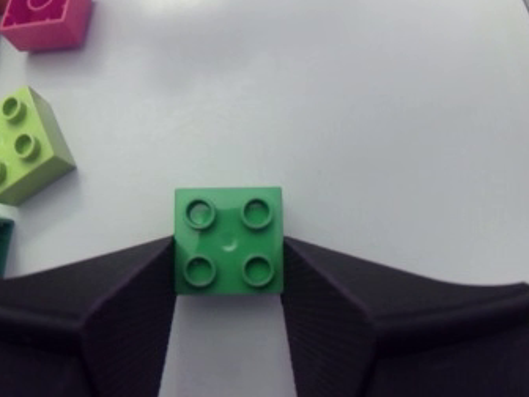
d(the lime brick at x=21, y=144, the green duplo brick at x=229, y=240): 7.7 centimeters.
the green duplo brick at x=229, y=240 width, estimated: 3.2 centimeters.
